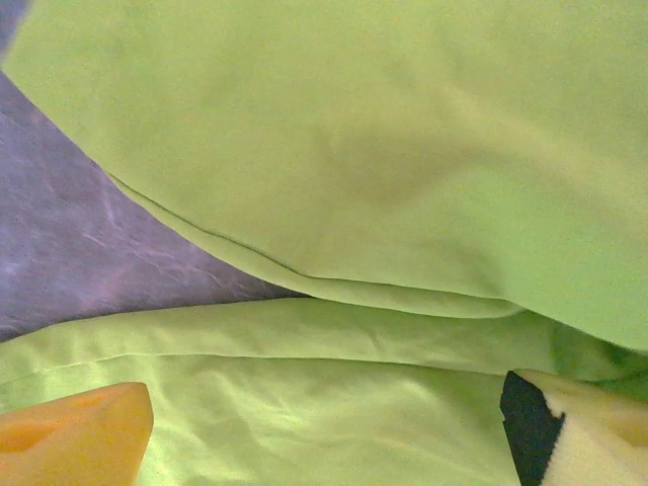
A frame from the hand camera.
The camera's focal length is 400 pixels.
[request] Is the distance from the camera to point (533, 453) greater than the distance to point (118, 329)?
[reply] Nope.
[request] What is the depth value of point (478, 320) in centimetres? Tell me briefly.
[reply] 12.2cm, roughly.
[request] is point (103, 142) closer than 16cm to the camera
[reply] Yep.
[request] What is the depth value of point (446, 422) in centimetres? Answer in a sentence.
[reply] It's roughly 12.2cm from the lens.
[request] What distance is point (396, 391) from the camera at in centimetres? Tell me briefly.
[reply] Maybe 12.3cm.
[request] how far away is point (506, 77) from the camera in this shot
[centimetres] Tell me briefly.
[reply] Somewhere near 10.8cm.
